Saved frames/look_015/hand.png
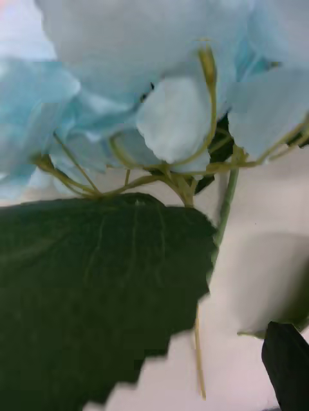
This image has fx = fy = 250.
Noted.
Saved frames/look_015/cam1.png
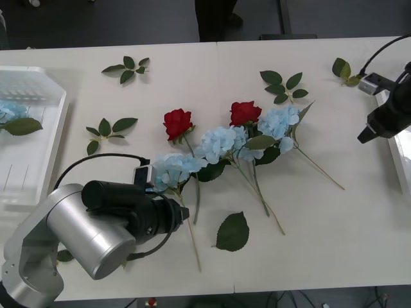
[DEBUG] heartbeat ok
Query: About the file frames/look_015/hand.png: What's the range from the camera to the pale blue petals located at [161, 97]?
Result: around 6.9 centimetres
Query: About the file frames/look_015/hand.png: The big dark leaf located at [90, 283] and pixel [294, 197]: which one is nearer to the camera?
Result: the big dark leaf located at [90, 283]
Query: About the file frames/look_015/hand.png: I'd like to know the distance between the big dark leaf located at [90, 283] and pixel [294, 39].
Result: around 7.9 centimetres
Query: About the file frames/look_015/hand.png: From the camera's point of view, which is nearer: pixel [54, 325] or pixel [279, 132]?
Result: pixel [54, 325]
